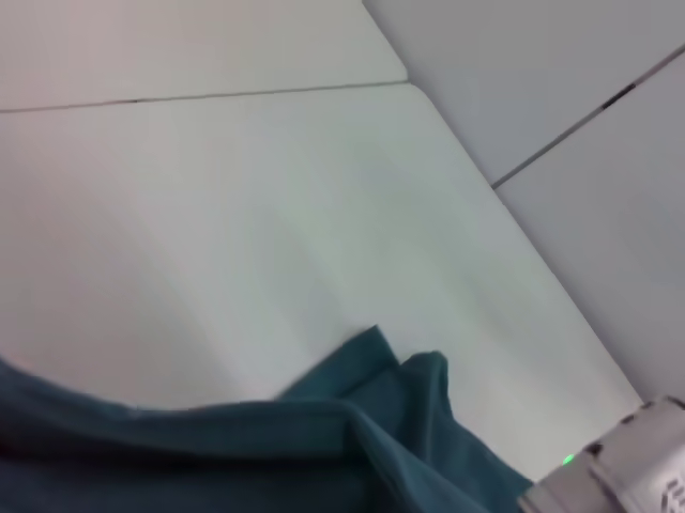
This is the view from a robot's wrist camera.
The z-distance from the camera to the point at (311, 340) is 489 millimeters.
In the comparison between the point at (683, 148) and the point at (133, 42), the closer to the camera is the point at (133, 42).
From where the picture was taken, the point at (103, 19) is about 524 millimeters away.
